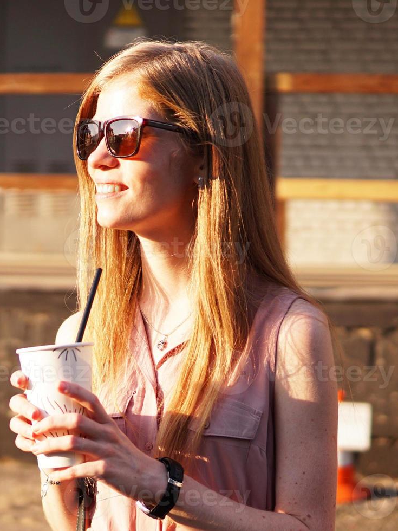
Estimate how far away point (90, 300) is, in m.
3.484
